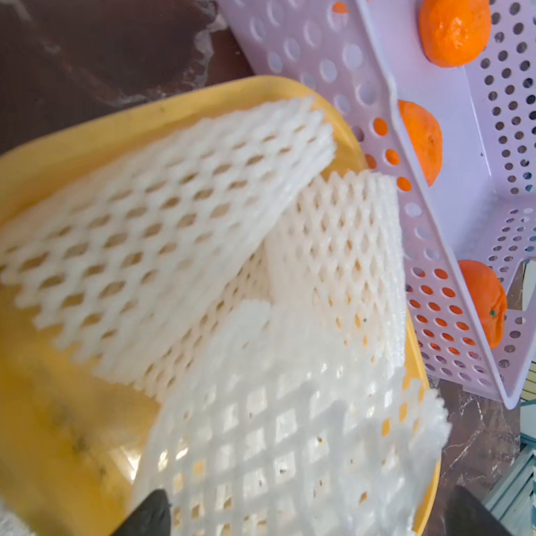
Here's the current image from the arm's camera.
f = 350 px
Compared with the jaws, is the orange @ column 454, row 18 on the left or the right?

right

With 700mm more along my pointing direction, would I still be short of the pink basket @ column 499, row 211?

No.

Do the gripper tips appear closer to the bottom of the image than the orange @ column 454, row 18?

Yes.

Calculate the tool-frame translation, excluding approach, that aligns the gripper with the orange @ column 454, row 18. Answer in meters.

0.112 to the right and 0.147 up

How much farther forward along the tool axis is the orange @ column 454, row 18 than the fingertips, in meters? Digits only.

0.269

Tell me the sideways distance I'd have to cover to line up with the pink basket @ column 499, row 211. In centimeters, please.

22.1 to the right

